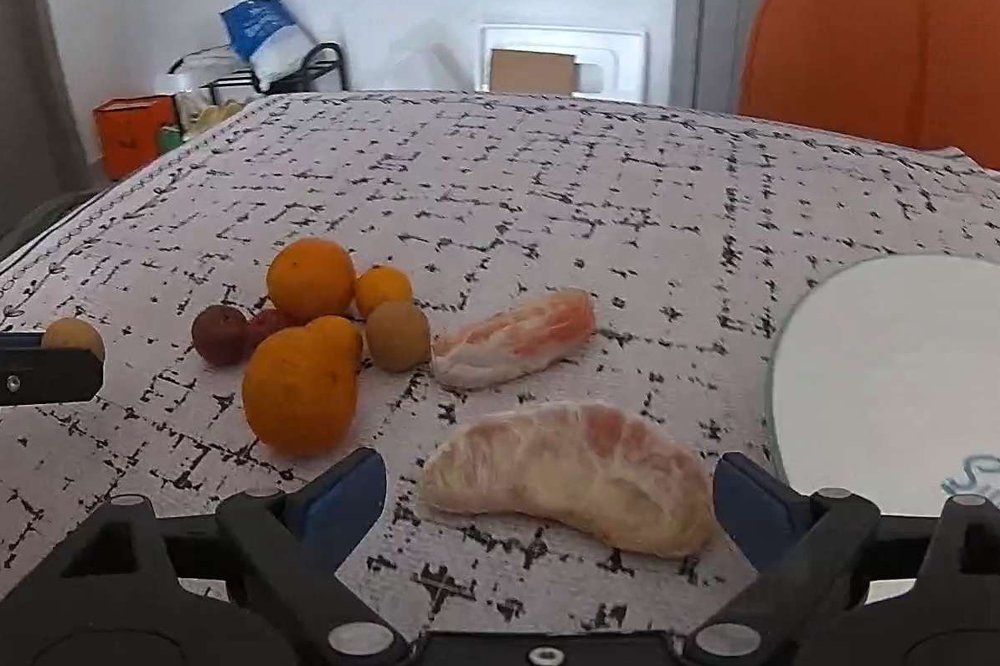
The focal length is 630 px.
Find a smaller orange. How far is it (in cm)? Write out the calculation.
Position in the image: (382, 284)
Opposite edges: (356, 298), (407, 278)
Size in pixels = √((407 − 356)² + (298 − 278)²) = 55 px
True size ≈ 2.3 cm
Depth = focal length × true size / size in pixels = 630 × 2.3 / 55 = 26.3 cm
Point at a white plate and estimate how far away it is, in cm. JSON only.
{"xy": [921, 378], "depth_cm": 21.0}
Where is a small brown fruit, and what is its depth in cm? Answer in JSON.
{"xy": [219, 333], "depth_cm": 22.9}
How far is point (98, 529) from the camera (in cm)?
6.9
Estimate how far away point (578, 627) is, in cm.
15.3
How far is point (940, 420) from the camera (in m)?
0.197
